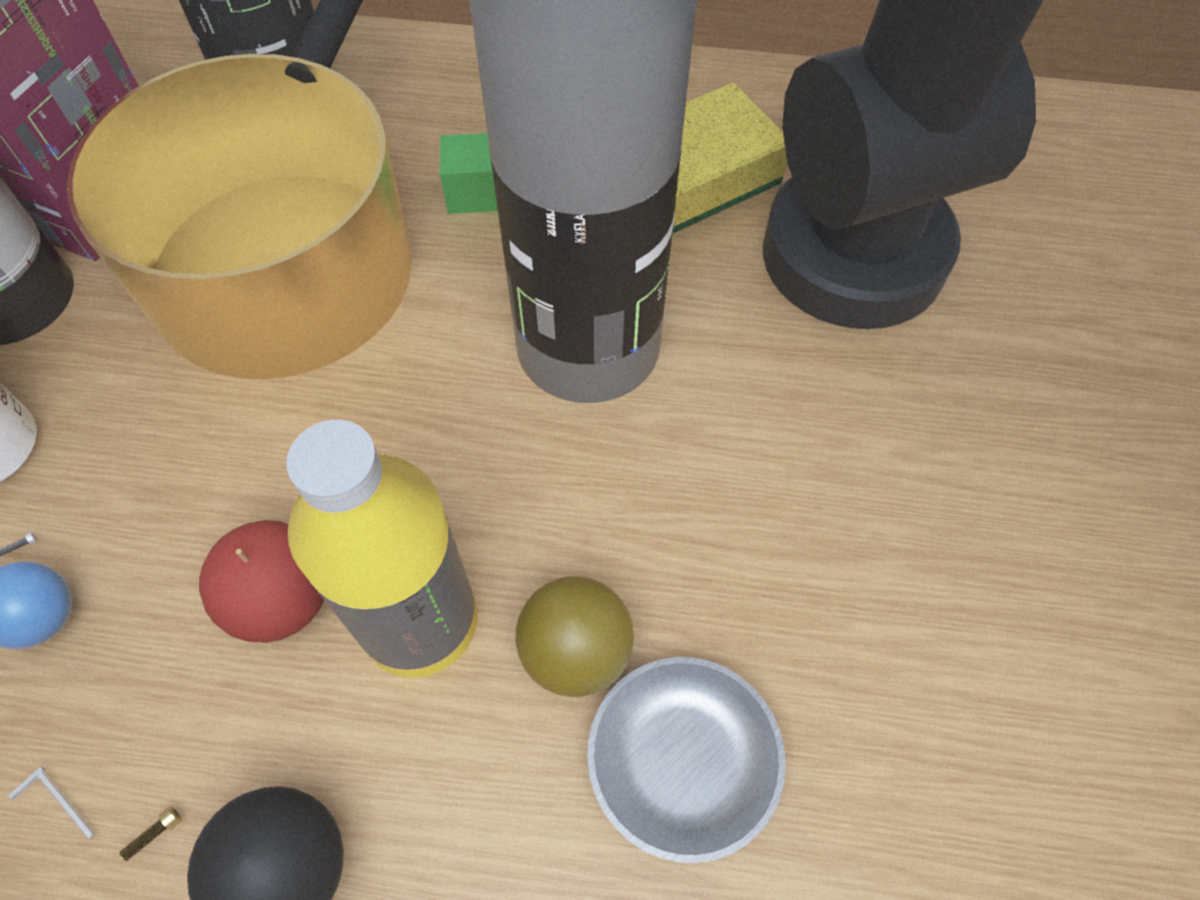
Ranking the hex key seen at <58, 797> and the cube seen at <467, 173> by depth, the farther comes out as the cube.
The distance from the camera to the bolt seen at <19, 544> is 47.9 cm.
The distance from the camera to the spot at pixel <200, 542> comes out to 48.4 cm.
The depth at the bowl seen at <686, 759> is 42.7 cm.
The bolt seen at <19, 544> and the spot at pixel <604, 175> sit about 36.7 cm from each other.
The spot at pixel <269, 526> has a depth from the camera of 43.6 cm.
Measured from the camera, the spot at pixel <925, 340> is 55.0 cm away.
